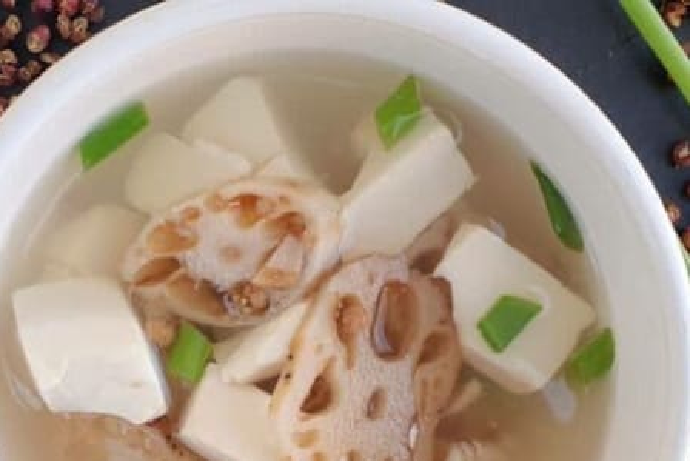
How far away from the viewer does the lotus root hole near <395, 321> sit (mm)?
539

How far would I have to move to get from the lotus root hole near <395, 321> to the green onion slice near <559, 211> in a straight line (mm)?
42

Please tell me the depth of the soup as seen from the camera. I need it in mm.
523

